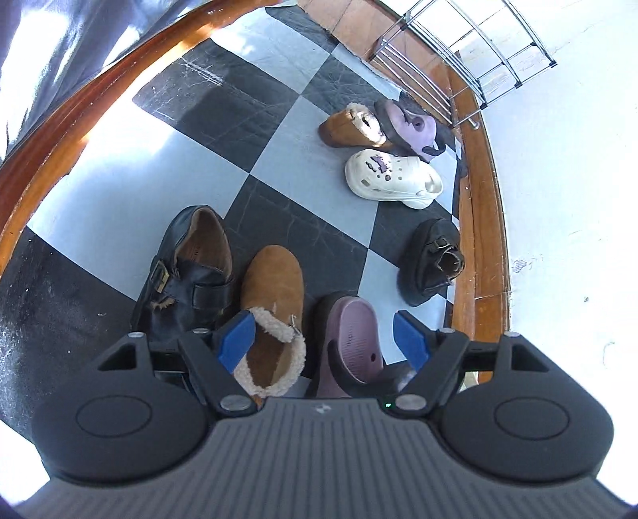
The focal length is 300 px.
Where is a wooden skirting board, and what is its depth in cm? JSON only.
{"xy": [483, 223], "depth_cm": 85.4}
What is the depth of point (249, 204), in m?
0.477
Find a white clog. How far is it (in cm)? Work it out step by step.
Pixel: (393, 177)
Edges: (389, 201), (398, 156)
Apparent size = √((398 - 389)² + (201 - 156)²) = 46 px
Physical size ≈ 9.9 cm
Depth = focal length · physical size / apparent size = 300 · 9.9 / 46 = 64.6 cm
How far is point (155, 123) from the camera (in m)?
0.415
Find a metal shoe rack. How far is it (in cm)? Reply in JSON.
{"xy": [447, 52], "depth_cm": 88.4}
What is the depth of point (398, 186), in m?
0.605
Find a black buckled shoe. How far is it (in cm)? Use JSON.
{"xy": [187, 275], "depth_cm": 30.6}
